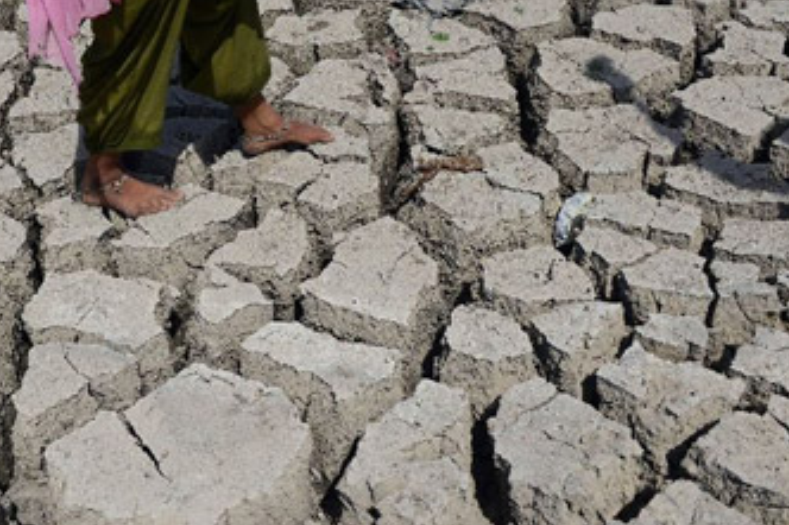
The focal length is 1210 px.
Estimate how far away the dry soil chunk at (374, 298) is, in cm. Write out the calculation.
Endpoints: (303, 283), (434, 338)
Real size ~ 25.9 cm
Apparent size = sqrt((434 - 303)**2 + (338 - 283)**2) = 142 px
Distance from the camera = focal length * real size / apparent size = 1210 * 25.9 / 142 = 220.7 cm
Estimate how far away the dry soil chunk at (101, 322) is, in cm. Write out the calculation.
Endpoints: (25, 305), (174, 361)
Real size ~ 28.8 cm
Apparent size = sqrt((174 - 25)**2 + (361 - 305)**2) = 159 px
Distance from the camera = focal length * real size / apparent size = 1210 * 28.8 / 159 = 219.2 cm
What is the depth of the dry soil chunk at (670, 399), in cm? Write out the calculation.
Endpoints: (625, 350), (703, 430)
Real size ~ 17.8 cm
Apparent size = sqrt((703 - 625)**2 + (430 - 350)**2) = 112 px
Distance from the camera = focal length * real size / apparent size = 1210 * 17.8 / 112 = 192.3 cm
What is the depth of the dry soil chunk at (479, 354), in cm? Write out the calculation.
Endpoints: (453, 311), (510, 388)
Real size ~ 16.3 cm
Apparent size = sqrt((510 - 453)**2 + (388 - 311)**2) = 96 px
Distance from the camera = focal length * real size / apparent size = 1210 * 16.3 / 96 = 205.4 cm
